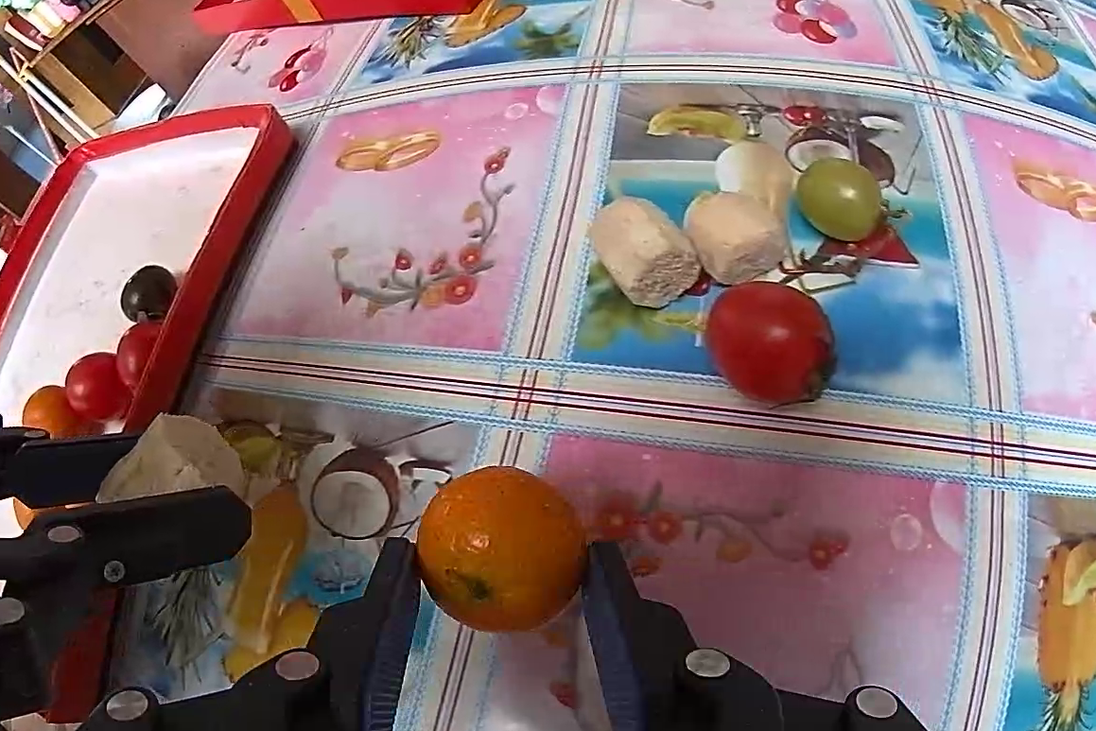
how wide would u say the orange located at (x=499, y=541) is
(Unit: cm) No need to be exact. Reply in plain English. A grasp on the orange located at (x=499, y=541) requires a jaw opening of about 3 cm.
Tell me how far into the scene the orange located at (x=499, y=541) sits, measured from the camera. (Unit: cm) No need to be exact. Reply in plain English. The orange located at (x=499, y=541) has a depth from the camera of 11 cm.
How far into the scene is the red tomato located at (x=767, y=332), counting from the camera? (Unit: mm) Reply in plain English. The range from the camera to the red tomato located at (x=767, y=332) is 128 mm.
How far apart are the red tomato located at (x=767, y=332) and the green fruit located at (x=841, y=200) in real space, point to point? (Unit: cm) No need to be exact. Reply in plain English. The estimated distance from the green fruit located at (x=841, y=200) to the red tomato located at (x=767, y=332) is 6 cm.
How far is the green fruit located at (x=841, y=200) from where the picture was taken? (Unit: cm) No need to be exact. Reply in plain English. Along the camera's viewing axis, the green fruit located at (x=841, y=200) is 14 cm out.
